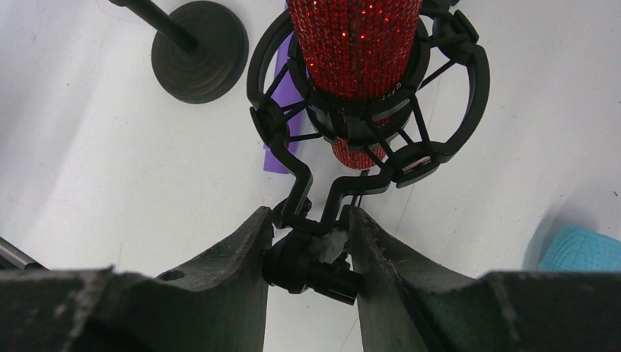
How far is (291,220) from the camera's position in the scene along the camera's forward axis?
0.124 meters

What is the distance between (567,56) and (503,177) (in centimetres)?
11.4

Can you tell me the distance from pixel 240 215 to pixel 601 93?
33.3 centimetres

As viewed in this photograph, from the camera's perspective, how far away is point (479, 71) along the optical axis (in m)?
0.126

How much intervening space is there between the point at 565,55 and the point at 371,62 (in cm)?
26.9

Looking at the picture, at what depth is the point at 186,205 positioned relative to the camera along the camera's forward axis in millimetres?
345

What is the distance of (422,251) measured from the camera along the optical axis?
11.30 inches

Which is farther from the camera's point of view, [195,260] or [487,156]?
[487,156]

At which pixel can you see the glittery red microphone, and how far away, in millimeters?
[353,38], 91 millimeters

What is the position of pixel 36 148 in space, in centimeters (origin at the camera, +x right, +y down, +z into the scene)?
(-33.4, -3.4, 39.9)

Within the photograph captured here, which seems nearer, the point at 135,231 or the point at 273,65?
the point at 273,65

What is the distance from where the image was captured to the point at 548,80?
0.274 m

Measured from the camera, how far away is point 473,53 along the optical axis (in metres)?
0.128

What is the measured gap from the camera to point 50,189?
38.9 centimetres

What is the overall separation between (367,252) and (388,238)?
1.2 cm

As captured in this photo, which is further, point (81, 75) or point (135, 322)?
point (81, 75)

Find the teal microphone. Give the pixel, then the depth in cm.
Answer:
[581,249], 22.6 cm

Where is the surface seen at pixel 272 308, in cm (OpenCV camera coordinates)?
(-3.6, 12.8, 31.4)

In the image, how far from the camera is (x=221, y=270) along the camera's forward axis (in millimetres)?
80
